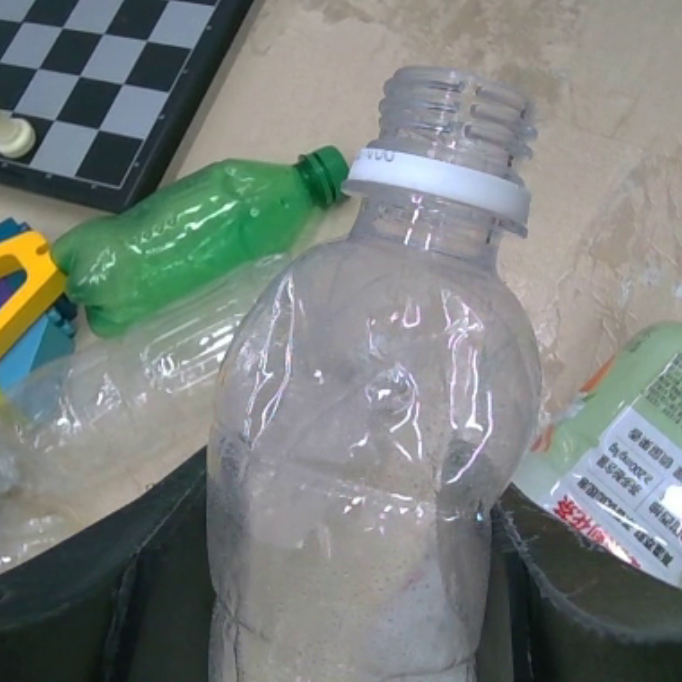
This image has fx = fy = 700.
the on-screen vertical direction for getting the chessboard seen at x=94, y=20 to the green bottle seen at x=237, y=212 is down
direction to move the green bottle to reach the chessboard seen at x=94, y=20, left or right: left
